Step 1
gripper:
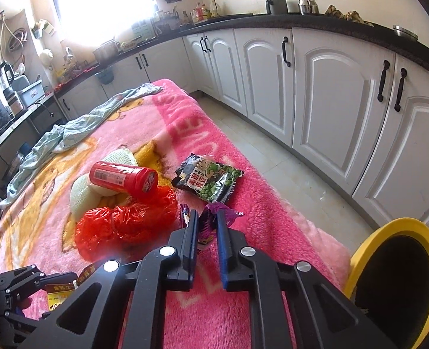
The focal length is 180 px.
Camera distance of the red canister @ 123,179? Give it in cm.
16.7
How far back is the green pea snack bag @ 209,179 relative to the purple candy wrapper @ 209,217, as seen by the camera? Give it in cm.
7.8
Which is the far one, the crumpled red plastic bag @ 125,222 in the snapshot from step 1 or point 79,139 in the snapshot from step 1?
point 79,139 in the snapshot from step 1
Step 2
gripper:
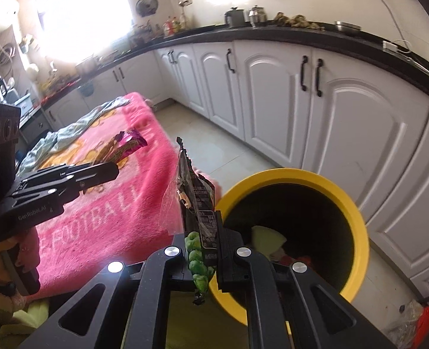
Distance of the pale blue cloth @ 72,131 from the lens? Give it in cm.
58.2
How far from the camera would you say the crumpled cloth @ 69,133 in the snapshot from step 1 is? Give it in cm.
41.2
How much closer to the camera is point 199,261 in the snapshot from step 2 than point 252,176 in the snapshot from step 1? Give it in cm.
12.9
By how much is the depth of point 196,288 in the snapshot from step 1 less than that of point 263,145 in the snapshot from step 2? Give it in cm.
79.8
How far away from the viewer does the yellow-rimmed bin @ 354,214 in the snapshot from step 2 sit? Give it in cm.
24.0
